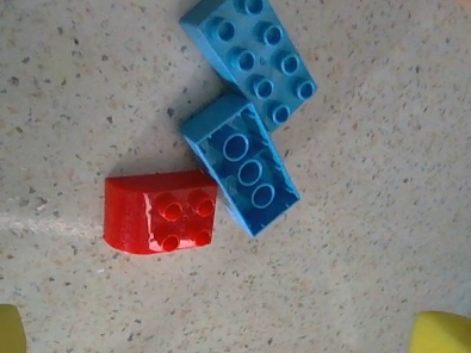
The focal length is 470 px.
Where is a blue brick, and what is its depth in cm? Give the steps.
Position in the image: (234, 25)
Edges: (221, 75), (282, 28)
Apparent size = √((282 − 221)² + (75 − 28)²) = 77 px
Real size ≈ 3.2 cm
Distance from the camera = focal length × real size / apparent size = 470 × 3.2 / 77 = 19.5 cm
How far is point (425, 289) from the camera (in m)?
0.365
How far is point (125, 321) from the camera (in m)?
0.243
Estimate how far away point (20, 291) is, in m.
0.210
